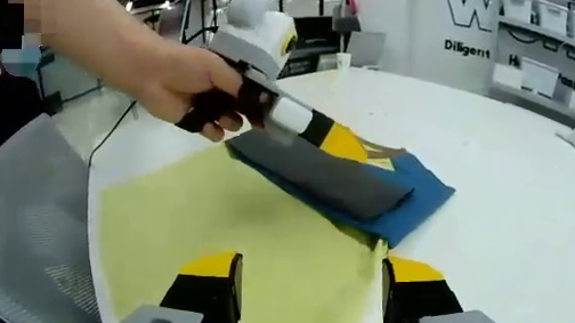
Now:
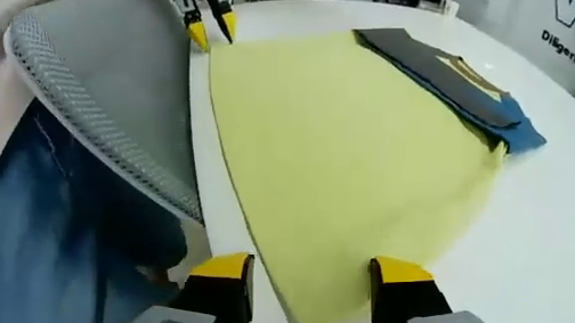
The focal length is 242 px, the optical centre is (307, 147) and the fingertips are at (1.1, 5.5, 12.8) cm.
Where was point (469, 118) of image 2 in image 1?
[343, 220]
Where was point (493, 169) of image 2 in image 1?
[369, 278]
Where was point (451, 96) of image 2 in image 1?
[324, 197]
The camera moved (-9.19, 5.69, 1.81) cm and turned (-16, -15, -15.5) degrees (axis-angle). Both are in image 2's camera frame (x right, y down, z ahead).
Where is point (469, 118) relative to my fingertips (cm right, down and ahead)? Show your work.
In image 1: (343, 220)
Lens distortion: too large to triangulate
Depth by eye ≈ 22.7 cm
Right of the camera ≈ 18.2 cm
Down from the camera ≈ -3.3 cm
From the fingertips = (right, down, depth) - fingertips = (18.2, -3.3, 22.7) - (1.1, 5.5, 12.8) = (17.1, -8.8, 9.9) cm
Between the fingers? no
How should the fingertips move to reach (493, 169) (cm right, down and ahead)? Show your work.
In image 1: (369, 278)
Lens distortion: too large to triangulate
Depth by eye ≈ 18.0 cm
Right of the camera ≈ 17.7 cm
Down from the camera ≈ 2.1 cm
From the fingertips = (right, down, depth) - fingertips = (17.7, 2.1, 18.0) - (1.1, 5.5, 12.8) = (16.6, -3.4, 5.2) cm
Between the fingers? no
